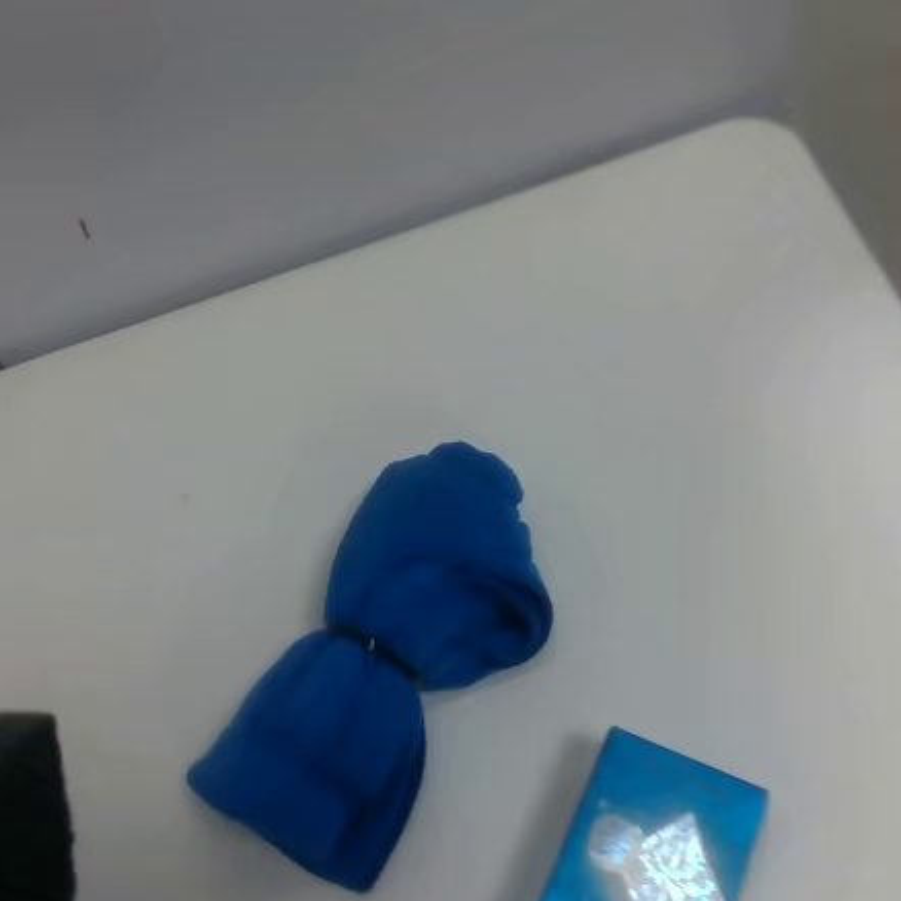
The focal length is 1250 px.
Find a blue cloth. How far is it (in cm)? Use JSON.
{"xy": [439, 601], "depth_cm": 45.6}
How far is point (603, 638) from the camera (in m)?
0.49
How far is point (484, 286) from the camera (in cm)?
59.1
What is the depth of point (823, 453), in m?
0.53
